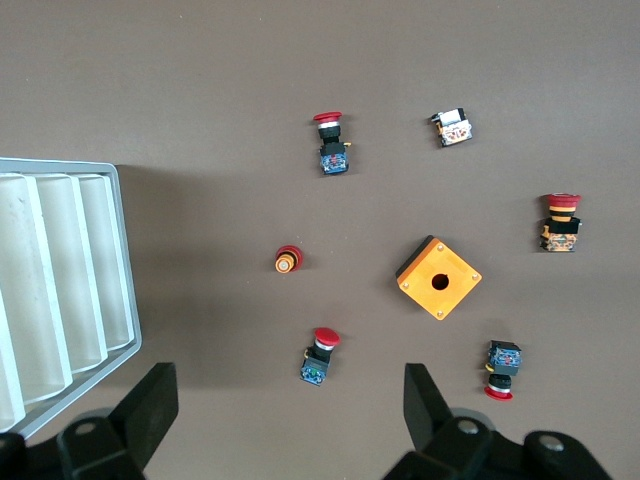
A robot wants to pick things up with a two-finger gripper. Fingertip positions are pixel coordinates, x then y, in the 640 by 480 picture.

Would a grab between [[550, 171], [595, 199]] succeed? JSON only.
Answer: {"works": false, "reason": "slips"}

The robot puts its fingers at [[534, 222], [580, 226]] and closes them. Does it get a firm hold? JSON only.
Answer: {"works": true}

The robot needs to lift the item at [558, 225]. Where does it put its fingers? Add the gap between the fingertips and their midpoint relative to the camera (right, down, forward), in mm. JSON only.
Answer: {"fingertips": [[545, 191], [558, 253]], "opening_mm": 86, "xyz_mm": [304, -29, 511]}

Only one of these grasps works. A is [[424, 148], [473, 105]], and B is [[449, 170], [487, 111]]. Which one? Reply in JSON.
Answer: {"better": "A", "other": "slips"}

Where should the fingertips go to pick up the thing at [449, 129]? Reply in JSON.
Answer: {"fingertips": [[429, 136], [470, 117]]}

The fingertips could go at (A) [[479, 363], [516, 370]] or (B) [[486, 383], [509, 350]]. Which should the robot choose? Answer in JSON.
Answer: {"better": "A", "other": "too_narrow"}

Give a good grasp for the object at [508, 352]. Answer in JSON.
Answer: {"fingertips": [[475, 369], [526, 361]]}

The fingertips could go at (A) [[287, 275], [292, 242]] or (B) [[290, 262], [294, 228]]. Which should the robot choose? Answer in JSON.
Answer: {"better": "A", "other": "finger_hits_object"}

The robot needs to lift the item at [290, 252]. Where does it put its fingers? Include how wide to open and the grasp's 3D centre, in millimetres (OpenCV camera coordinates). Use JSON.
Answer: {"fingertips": [[279, 278], [296, 238]], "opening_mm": 64, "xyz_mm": [-48, 20, 541]}

